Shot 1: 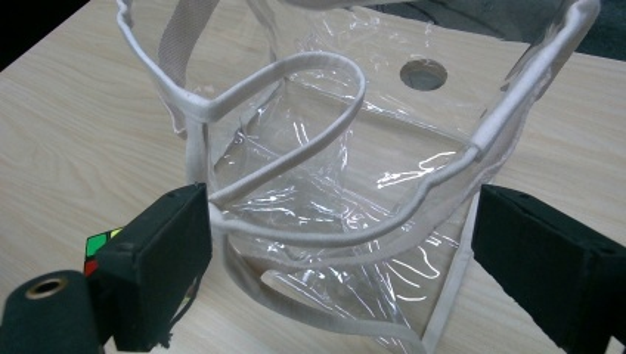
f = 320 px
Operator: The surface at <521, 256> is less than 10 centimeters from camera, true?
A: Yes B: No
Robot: A
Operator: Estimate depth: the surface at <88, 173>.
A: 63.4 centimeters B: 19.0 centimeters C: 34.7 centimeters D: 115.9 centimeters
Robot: C
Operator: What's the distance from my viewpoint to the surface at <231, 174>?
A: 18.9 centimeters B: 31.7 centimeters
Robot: B
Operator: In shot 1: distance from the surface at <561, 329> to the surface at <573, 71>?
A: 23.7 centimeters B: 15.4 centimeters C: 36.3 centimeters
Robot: C
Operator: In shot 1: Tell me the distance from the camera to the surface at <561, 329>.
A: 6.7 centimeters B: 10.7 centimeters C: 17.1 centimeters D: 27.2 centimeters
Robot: A
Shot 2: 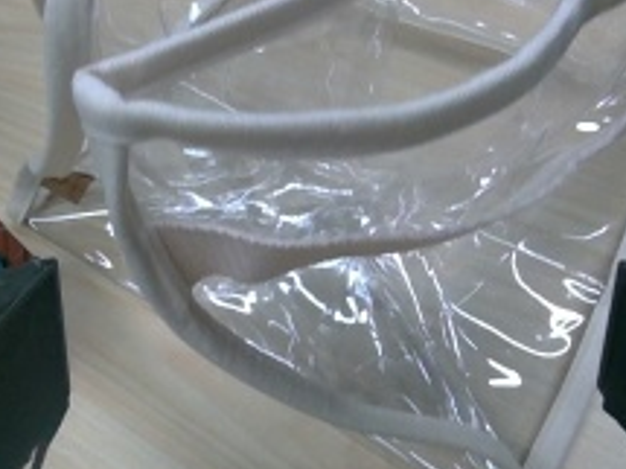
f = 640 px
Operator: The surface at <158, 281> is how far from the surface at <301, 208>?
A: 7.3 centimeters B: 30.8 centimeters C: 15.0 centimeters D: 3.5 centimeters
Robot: C
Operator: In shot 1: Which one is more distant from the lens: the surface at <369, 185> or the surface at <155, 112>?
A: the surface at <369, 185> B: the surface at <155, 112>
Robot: B
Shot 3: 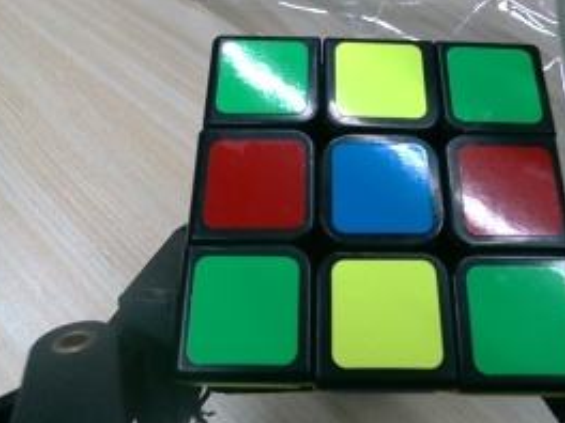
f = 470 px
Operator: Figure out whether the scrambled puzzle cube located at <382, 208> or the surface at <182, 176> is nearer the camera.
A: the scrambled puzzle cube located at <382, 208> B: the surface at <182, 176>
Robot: A
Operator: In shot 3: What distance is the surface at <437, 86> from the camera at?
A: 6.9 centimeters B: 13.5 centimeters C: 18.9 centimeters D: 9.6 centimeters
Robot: A
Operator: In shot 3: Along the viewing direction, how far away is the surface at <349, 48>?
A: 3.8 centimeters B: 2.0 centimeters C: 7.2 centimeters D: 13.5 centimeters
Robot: C
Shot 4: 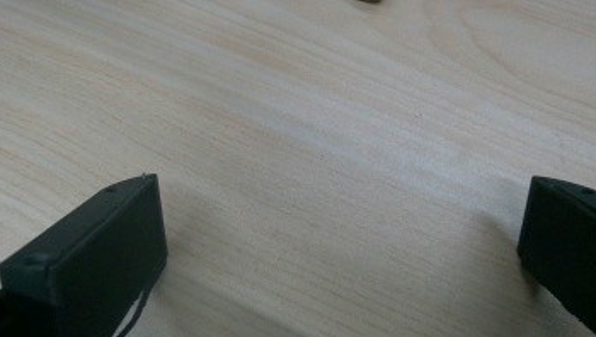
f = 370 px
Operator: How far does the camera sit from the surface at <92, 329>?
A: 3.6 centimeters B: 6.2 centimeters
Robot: B
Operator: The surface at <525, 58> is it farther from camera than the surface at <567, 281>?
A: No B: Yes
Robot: B
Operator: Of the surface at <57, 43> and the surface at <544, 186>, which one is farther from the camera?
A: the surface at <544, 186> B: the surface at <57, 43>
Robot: B
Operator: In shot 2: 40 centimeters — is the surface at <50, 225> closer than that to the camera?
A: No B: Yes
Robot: B
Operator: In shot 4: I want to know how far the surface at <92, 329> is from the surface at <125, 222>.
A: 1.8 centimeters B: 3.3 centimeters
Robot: A
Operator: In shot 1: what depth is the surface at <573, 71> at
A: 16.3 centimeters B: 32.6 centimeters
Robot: B
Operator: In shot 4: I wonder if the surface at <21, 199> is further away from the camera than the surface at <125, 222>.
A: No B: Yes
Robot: B
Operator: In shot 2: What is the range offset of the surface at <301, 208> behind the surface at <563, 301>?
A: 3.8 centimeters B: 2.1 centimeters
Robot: A
